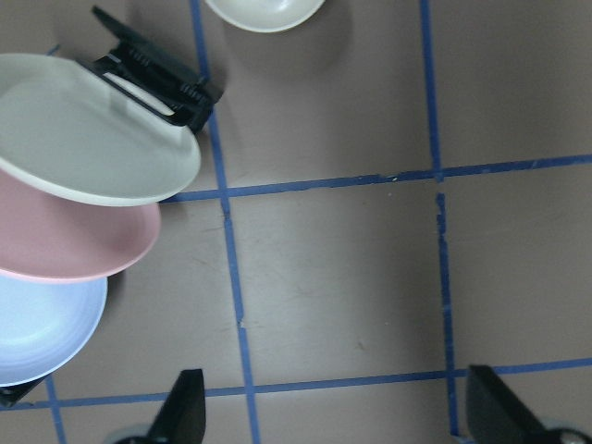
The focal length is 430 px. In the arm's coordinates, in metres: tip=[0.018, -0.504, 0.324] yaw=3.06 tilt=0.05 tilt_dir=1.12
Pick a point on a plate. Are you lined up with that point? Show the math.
Plate: at (79, 141)
Where the gripper would land: (314, 230)
Offset right in the picture ≈ -0.218 m
Offset up in the picture ≈ 0.099 m
Picture right, in the arm's axes = (cos(yaw), sin(yaw)) = (cos(3.06), sin(3.06)) = (-0.997, 0.082)
Picture up, in the arm's axes = (-sin(yaw), cos(yaw)) = (-0.082, -0.997)
Move = offset right × picture right + offset up × picture up = -0.218 × (-0.997, 0.082) + 0.099 × (-0.082, -0.997) = (0.209, -0.117) m
Target = tip + move = (0.018, -0.504) + (0.209, -0.117) = (0.227, -0.621) m
Distance to move = √(0.209² + (-0.117)²) = 0.240 m
Lined up (within 0.02 m)? 0.240 ≥ 0.02, so no
